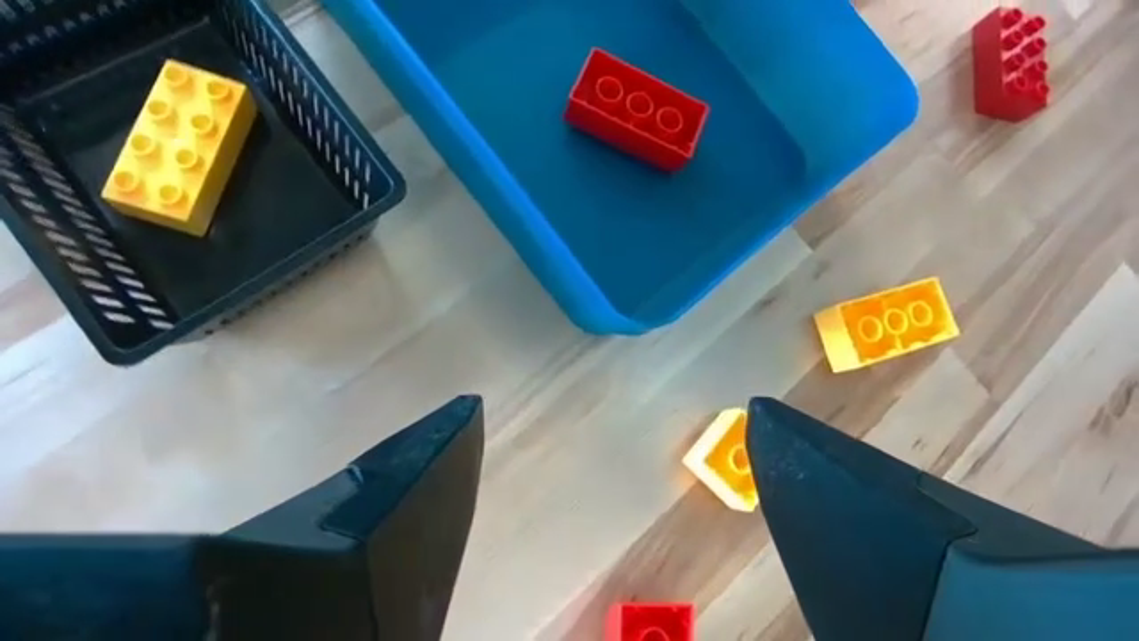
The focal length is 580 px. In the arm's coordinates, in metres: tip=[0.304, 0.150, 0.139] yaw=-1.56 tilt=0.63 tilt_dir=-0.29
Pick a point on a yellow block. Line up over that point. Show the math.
Yellow block: at (175, 121)
Spot straight below the gripper: (525, 453)
Gap right in the picture ≈ -0.149 m
Gap up in the picture ≈ 0.130 m
Picture right, in the arm's axes = (cos(yaw), sin(yaw)) = (cos(-1.56), sin(-1.56)) = (0.011, -1.000)
Picture up, in the arm's axes = (-sin(yaw), cos(yaw)) = (1.000, 0.011)
Move = gap right × picture right + gap up × picture up = -0.149 × (0.011, -1.000) + 0.130 × (1.000, 0.011) = (0.128, 0.150) m
Target = tip + move = (0.304, 0.150) + (0.128, 0.150) = (0.432, 0.300) m
Length of the move = √(0.128² + 0.150²) = 0.197 m
Already lined up (within 0.02 m)? 0.197 ≥ 0.02, so no
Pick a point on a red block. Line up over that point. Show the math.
Red block: at (636, 107)
Spot straight below the gripper: (525, 453)
Gap right in the picture ≈ 0.050 m
Gap up in the picture ≈ 0.165 m
Picture right, in the arm's axes = (cos(yaw), sin(yaw)) = (cos(-1.56), sin(-1.56)) = (0.011, -1.000)
Picture up, in the arm's axes = (-sin(yaw), cos(yaw)) = (1.000, 0.011)
Move = gap right × picture right + gap up × picture up = 0.050 × (0.011, -1.000) + 0.165 × (1.000, 0.011) = (0.166, -0.048) m
Target = tip + move = (0.304, 0.150) + (0.166, -0.048) = (0.470, 0.102) m
Length of the move = √(0.166² + (-0.048)²) = 0.173 m
Already lined up (within 0.02 m)? 0.173 ≥ 0.02, so no
